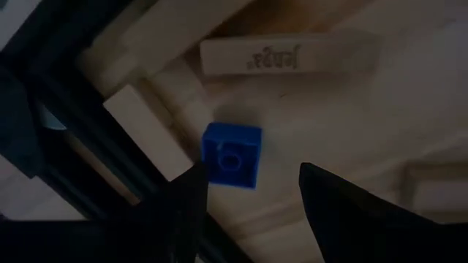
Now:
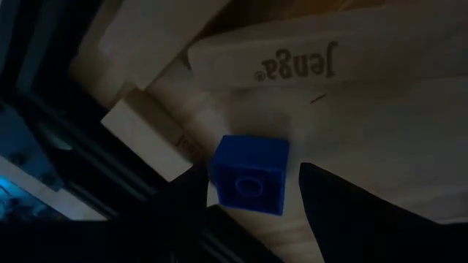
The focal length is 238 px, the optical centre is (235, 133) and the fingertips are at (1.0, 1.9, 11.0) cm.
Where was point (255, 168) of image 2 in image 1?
[238, 143]
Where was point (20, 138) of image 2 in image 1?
[13, 115]
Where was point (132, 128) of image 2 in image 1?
[132, 111]
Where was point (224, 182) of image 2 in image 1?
[210, 158]
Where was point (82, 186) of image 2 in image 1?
[61, 172]
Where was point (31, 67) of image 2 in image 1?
[54, 49]
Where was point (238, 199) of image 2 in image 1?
[220, 175]
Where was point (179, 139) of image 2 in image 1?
[172, 124]
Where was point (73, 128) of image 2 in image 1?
[74, 108]
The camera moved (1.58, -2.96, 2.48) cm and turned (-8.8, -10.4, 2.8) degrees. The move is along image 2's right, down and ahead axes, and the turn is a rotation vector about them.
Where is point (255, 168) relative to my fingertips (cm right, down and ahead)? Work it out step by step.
In image 1: (238, 143)
Lens distortion: small
With the camera's turn undone = (238, 143) rotated by (8.8, 10.4, -2.8) degrees = (282, 105)
Shift in y = 105 - 168 = -63 px
Pixels from centre = 105 - 133 = -28 px
Depth = (focal length * move down - pixels from centre * move ahead) / shift = (238 * (-2.96) - (-28) * 2.48) / (-63) = (-704.48 - (-69.44)) / (-63) = -635.04 / (-63) = 10.1 cm
Right of the camera = (x - centre x) * depth / focal length = (255 - 235) * 10.1 / 238 = 0.8 cm
Down from the camera = (y - centre y) * depth / focal length = (168 - 133) * 10.1 / 238 = 1.5 cm
From the fingertips = (right, down, depth) - fingertips = (0.8, 1.5, 10.1) - (1.0, 1.9, 11.0) = (-0.2, -0.4, -0.9) cm
If I closed now, would that point be between the fingertips? yes
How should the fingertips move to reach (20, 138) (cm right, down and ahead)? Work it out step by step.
In image 1: (13, 115)
Lens distortion: small
With the camera's turn undone = (13, 115) rotated by (8.8, 10.4, -2.8) degrees = (78, 91)
Shift in x = 78 - 20 = 58 px
Pixels from centre = 78 - 235 = -157 px
Depth = (focal length * move right - pixels from centre * move ahead) / shift = (238 * 1.58 - (-157) * 2.48) / 58 = (376.04 - (-389.36)) / 58 = 765.4 / 58 = 13.2 cm
Right of the camera: about -12.2 cm
Down from the camera: about 0.3 cm
From the fingertips = (right, down, depth) - fingertips = (-12.2, 0.3, 13.2) - (1.0, 1.9, 11.0) = (-13.2, -1.6, 2.2) cm
If I closed now, would that point be between the fingertips? no
